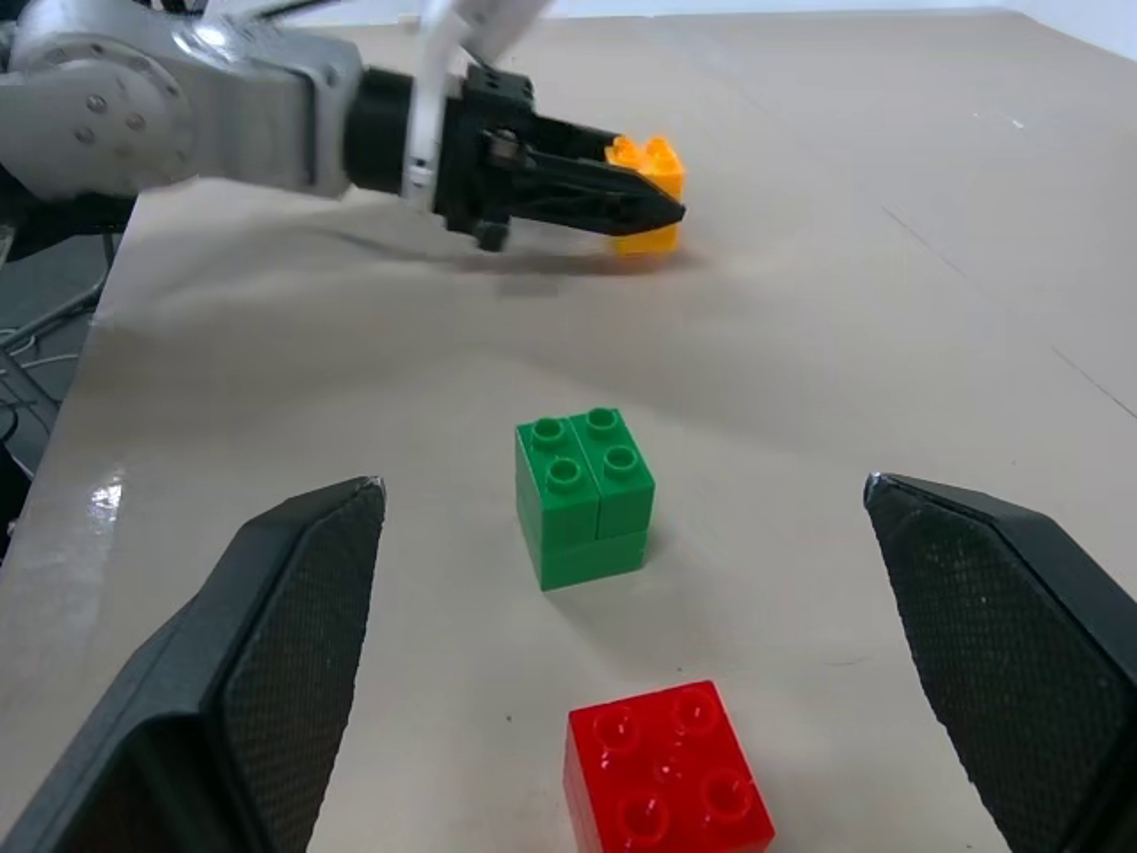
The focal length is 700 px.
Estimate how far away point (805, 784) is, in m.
0.155
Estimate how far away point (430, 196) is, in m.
0.269
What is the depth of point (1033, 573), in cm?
6.9
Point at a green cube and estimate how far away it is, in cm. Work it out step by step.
Location: (622, 475)
Endpoints: (602, 409), (631, 531)
Size in the image = sqrt((631 - 602)^2 + (531 - 409)^2) = 125 px
Real size ≈ 3.4 cm
Depth = focal length * real size / size in the image = 700 * 3.4 / 125 = 19.0 cm
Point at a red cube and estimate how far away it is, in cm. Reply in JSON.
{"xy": [658, 773], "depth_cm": 12.6}
